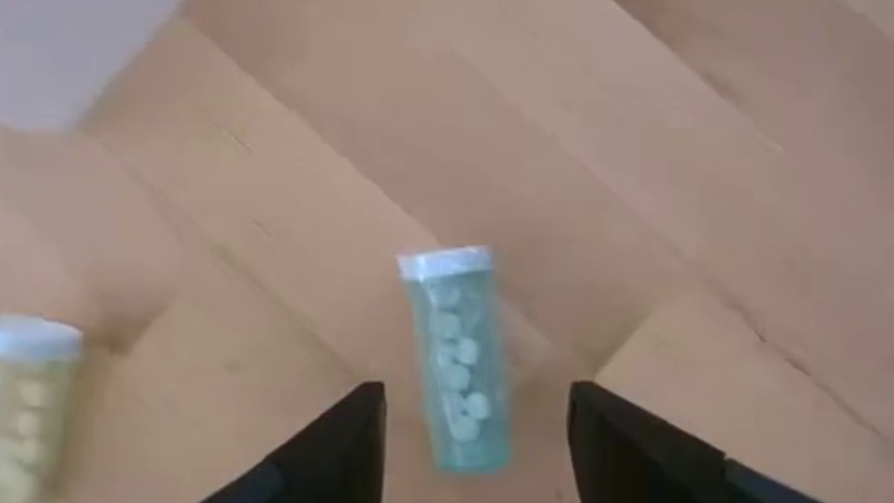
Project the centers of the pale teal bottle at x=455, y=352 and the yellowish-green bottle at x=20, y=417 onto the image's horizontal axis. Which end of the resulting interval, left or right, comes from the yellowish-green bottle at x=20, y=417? left
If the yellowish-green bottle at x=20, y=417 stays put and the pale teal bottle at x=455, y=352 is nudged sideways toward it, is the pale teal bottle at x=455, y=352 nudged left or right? left
